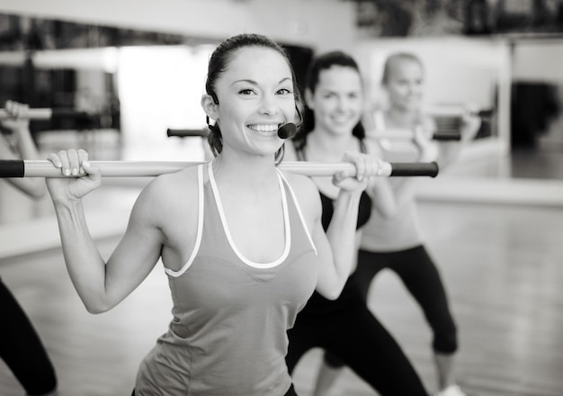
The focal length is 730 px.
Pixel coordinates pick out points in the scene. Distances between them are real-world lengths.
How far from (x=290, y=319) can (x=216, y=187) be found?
345 mm

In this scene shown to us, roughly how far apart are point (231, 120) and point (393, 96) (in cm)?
195

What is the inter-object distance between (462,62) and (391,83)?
658cm

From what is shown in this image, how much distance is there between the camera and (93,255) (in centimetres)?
151

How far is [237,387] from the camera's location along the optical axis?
4.99 ft

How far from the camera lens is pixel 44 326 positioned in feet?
13.6

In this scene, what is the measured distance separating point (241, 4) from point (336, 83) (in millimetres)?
6887

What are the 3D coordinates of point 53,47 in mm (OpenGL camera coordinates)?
(-2107, 1392, -6754)

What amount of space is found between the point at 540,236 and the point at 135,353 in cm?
458

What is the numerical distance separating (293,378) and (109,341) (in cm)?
108

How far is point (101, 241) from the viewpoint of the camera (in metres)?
6.86

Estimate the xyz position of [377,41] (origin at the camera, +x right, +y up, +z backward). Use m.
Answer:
(1.32, 2.15, -10.06)

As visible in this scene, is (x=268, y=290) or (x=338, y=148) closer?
(x=268, y=290)

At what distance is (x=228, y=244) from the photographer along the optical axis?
1.46 metres

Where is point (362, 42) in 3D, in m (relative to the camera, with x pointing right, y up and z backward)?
(1.13, 2.16, -10.17)

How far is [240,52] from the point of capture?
156cm

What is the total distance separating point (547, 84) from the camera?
30.5 ft

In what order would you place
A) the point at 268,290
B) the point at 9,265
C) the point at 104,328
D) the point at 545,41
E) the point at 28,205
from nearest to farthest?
the point at 268,290, the point at 104,328, the point at 9,265, the point at 28,205, the point at 545,41

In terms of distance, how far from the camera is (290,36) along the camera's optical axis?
9906 mm

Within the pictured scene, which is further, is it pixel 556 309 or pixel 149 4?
pixel 149 4

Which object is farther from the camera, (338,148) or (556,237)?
(556,237)

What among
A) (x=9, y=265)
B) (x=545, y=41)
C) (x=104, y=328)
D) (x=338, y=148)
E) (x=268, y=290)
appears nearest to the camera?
(x=268, y=290)

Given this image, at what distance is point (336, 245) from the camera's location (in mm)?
1840
